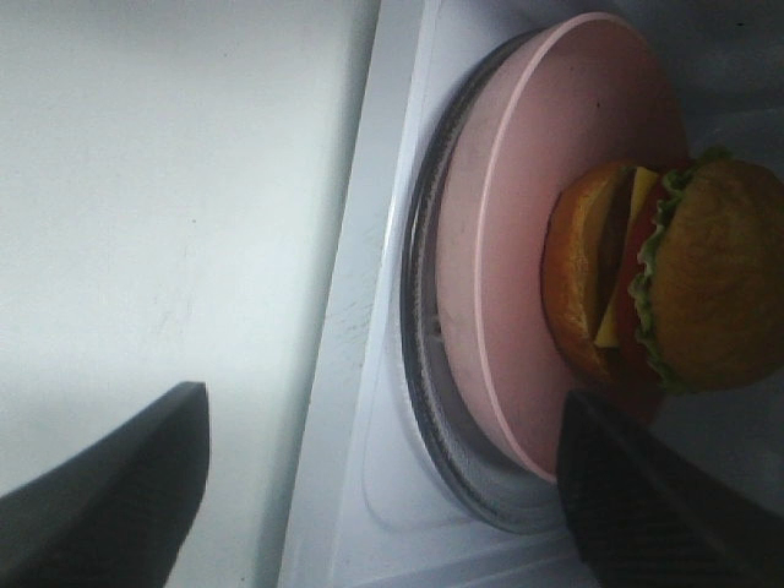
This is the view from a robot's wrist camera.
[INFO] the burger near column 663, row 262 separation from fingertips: 0.166 m
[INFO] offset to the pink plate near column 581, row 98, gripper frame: Right by 0.095 m / up by 0.045 m / forward by 0.203 m
